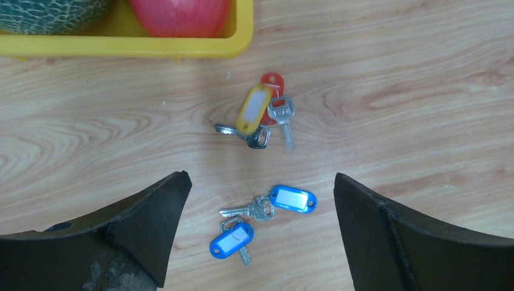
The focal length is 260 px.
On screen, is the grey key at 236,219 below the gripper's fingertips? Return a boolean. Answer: True.
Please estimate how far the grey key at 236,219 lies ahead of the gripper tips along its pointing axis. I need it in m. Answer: Something like 0.03 m.
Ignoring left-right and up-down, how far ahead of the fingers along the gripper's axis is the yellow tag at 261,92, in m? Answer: About 0.11 m along the axis.
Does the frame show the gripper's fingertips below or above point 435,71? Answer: In the frame, the gripper's fingertips are below point 435,71.
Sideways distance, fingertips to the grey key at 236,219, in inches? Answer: 1 in left, more or less.
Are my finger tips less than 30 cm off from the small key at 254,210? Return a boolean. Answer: true
